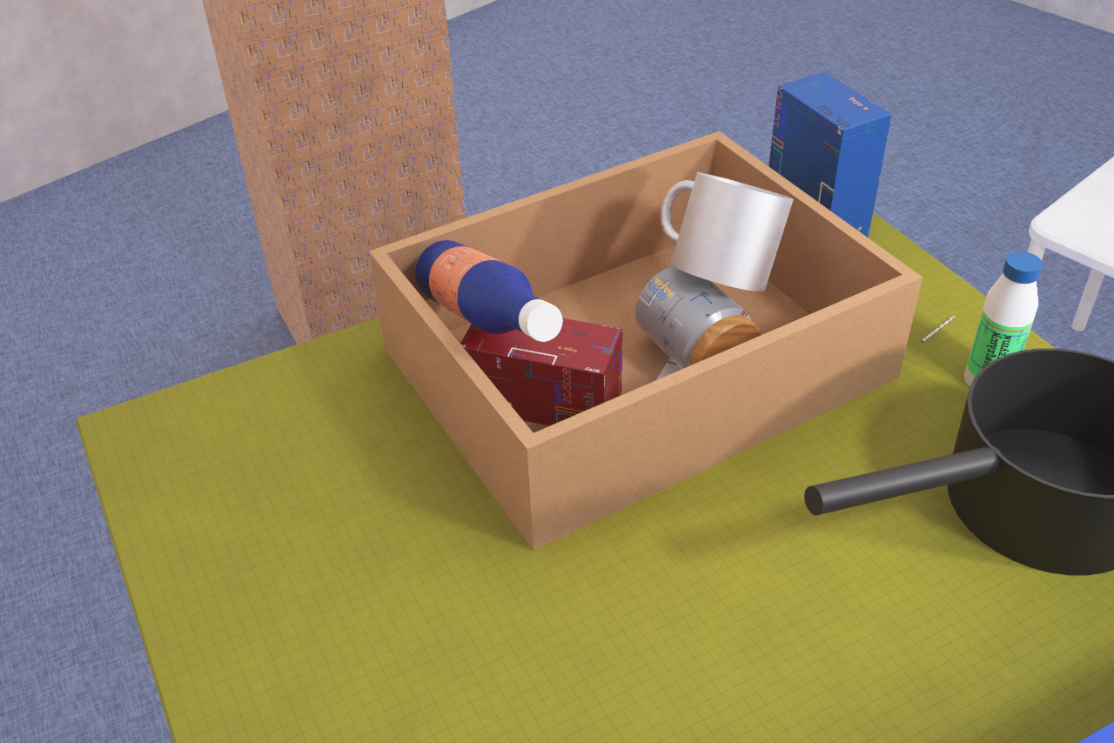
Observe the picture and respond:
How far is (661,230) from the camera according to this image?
122.5 cm

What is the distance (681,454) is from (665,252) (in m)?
0.335

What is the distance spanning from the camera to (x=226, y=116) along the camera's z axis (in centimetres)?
338.1

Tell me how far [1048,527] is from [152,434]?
30.50 inches

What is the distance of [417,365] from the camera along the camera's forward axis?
1051mm

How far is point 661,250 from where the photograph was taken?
1.243 meters

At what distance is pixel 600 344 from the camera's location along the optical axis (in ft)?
3.313

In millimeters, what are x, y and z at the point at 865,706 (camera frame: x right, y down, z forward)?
(223, 243, 825)

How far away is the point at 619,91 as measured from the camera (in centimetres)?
343.1

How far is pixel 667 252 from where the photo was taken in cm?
123.9

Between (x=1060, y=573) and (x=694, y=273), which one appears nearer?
(x=1060, y=573)

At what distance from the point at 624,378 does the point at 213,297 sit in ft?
6.144

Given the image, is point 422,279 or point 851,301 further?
point 422,279

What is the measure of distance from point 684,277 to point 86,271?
2174 mm

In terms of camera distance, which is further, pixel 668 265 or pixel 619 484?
pixel 668 265

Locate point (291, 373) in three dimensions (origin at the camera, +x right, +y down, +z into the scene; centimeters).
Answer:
(-25.9, 0.2, 111.2)

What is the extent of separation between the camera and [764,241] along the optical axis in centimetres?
102.1
